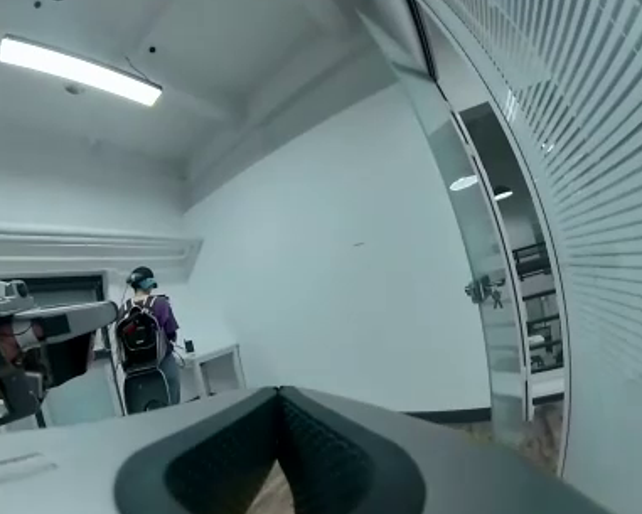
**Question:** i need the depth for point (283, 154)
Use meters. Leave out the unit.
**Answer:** 2.18

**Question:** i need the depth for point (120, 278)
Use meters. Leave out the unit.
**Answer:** 2.24

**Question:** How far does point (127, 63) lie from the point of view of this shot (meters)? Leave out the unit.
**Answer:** 1.49

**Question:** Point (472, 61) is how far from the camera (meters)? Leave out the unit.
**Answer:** 0.68

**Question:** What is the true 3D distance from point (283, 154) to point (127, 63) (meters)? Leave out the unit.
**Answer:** 1.64

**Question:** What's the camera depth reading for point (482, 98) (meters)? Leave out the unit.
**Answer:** 1.50

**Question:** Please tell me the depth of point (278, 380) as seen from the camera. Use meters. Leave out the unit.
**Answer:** 2.21

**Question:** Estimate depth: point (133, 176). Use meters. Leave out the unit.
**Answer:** 2.46

